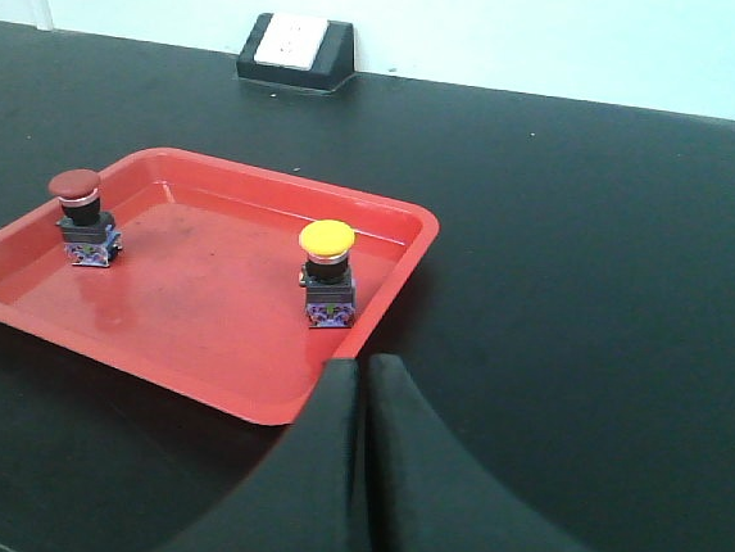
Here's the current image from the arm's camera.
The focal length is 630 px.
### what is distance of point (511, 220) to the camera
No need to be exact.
Depth: 0.60 m.

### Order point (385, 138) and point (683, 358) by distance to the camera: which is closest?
Point (683, 358).

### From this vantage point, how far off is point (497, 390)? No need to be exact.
Roughly 0.43 m from the viewpoint.

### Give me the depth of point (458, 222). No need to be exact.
0.60 m or so.

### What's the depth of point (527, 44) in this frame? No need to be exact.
Looks like 0.81 m.

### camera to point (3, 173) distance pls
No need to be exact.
About 0.68 m from the camera.

